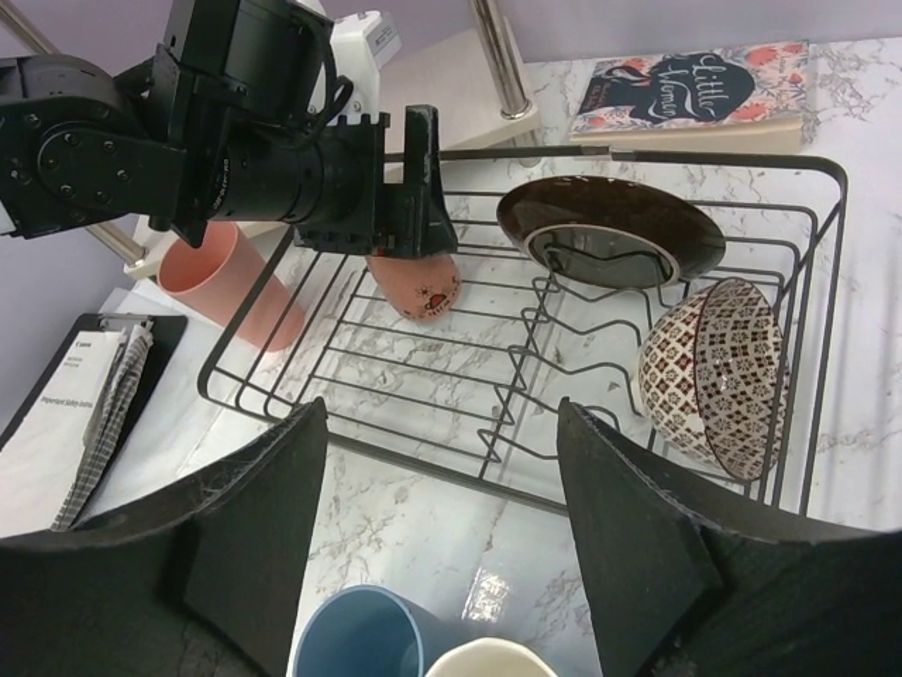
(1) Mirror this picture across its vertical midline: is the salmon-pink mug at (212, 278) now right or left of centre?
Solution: right
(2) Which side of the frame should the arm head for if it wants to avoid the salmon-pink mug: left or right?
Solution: right
